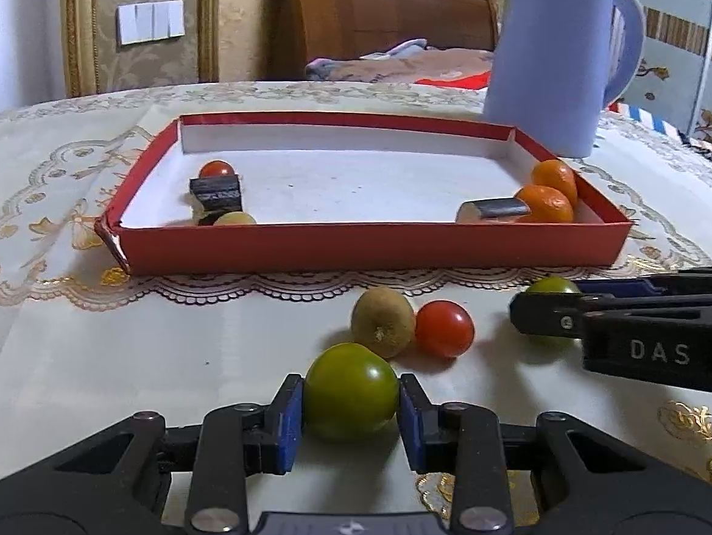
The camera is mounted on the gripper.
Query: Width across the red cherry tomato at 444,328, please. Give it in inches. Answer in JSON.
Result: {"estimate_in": 1.0}
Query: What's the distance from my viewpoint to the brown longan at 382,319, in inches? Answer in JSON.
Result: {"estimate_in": 7.3}
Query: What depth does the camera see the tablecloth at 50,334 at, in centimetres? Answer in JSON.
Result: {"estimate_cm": 18.5}
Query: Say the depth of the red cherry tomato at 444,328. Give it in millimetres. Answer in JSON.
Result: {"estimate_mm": 190}
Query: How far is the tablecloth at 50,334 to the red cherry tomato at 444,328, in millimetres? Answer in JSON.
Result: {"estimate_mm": 184}
